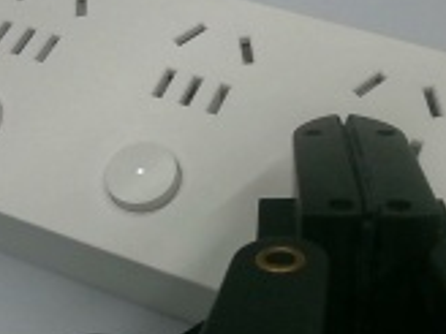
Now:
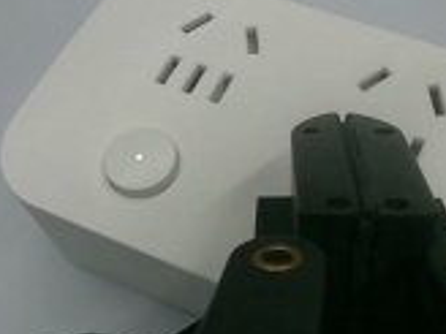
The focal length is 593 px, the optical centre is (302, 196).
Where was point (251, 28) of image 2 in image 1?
out of view
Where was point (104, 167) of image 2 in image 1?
out of view
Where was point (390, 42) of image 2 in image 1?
[211, 0]
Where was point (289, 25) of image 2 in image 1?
out of view
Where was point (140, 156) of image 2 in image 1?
out of view
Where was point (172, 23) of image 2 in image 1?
out of view
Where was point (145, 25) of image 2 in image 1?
out of view
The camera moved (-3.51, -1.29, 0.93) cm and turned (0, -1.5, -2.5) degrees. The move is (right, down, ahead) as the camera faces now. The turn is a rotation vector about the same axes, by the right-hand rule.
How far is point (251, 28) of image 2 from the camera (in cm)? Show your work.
Match in image 1: out of view, so can't triangulate
Depth ≈ 13.2 cm
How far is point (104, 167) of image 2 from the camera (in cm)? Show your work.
Match in image 1: out of view, so can't triangulate
Depth ≈ 11.4 cm
